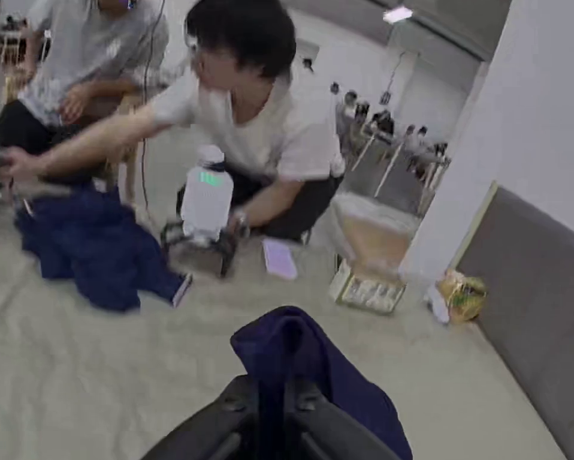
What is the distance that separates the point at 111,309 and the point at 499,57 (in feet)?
5.32

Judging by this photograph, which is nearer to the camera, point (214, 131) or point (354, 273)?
point (354, 273)

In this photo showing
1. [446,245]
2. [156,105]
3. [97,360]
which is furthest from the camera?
[446,245]

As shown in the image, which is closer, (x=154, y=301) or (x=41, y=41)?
(x=154, y=301)

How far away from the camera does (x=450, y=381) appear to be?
624mm

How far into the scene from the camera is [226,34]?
1.825ft

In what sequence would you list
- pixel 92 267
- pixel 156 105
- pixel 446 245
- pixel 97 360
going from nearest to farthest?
pixel 97 360, pixel 92 267, pixel 156 105, pixel 446 245

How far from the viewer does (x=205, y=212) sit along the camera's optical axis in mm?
660

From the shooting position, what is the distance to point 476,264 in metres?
0.94

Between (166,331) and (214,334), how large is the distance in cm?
8.0

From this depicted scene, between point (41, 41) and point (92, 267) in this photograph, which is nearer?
point (92, 267)

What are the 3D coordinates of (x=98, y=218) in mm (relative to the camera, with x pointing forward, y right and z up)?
(587, -359, 24)

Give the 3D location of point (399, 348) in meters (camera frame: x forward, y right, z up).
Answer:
(0.678, 0.242, -0.252)

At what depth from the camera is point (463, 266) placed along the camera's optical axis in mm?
990

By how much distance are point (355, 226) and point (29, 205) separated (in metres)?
2.43

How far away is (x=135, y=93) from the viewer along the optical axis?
1.10m

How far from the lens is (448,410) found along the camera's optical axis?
0.54 metres

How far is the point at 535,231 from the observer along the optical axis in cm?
75.8

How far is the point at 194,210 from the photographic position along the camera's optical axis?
656mm

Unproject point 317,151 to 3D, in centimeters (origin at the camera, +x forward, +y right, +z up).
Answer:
(87.3, 8.1, 20.5)

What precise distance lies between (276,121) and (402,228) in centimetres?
265.8

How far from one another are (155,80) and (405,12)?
758.5 cm

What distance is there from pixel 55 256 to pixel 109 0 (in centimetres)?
86.5
